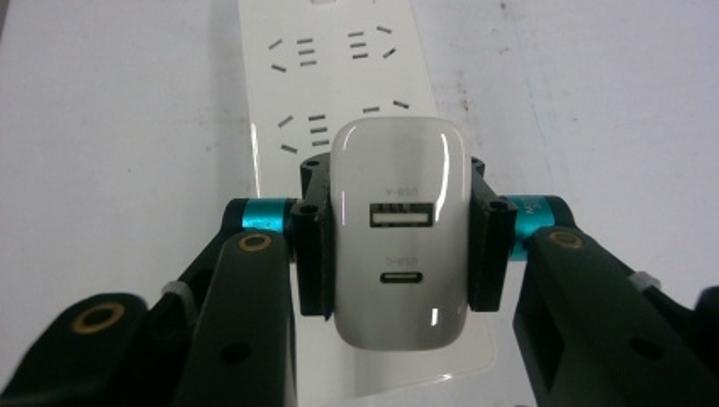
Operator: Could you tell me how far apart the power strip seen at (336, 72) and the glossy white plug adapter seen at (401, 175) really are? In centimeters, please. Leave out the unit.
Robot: 10.1
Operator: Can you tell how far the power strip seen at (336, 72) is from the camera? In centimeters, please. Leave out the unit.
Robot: 17.5
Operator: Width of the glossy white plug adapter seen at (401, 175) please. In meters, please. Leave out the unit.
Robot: 0.033
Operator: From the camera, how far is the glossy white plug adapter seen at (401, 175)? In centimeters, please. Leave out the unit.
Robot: 9.3
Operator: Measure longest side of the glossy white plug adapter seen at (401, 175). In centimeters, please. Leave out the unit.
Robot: 6.0
